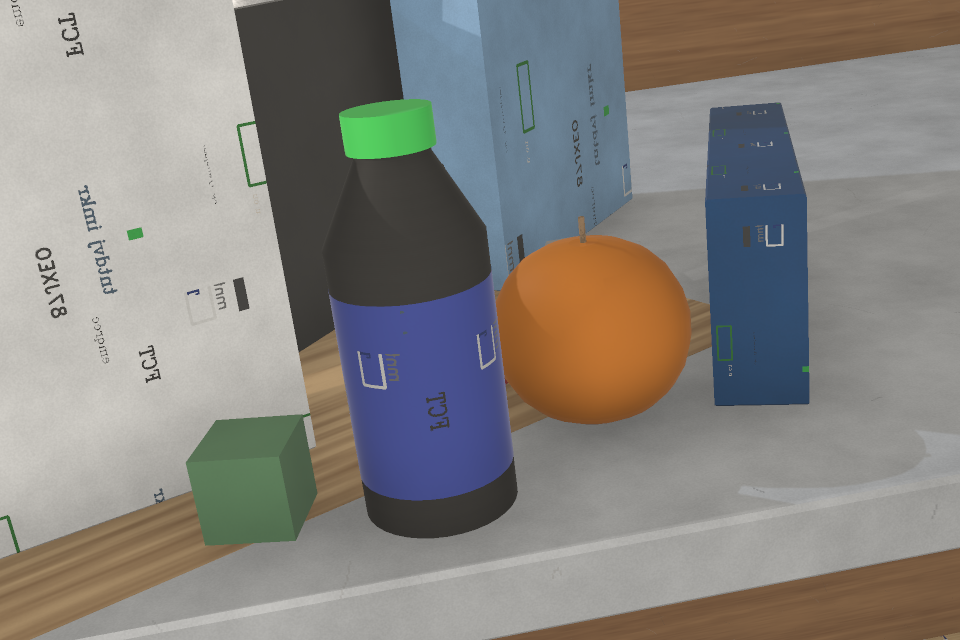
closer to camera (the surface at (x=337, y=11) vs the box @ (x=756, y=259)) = the box @ (x=756, y=259)
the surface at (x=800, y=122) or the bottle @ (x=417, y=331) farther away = the surface at (x=800, y=122)
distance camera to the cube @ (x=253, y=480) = 37.6 cm
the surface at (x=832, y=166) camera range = 78.6 cm
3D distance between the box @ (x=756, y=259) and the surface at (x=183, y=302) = 21.7 cm
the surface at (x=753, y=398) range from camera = 44.0 cm
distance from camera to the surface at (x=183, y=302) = 40.7 cm
